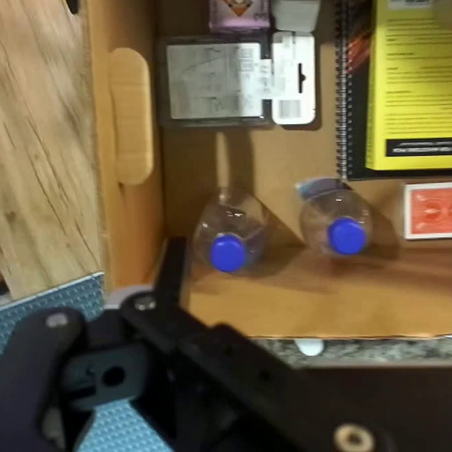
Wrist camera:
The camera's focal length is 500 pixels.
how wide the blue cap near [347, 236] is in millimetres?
32 mm

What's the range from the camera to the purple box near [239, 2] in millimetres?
496 mm

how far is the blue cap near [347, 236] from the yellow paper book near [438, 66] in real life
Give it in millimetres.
236 mm

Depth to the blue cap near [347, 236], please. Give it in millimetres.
414 mm

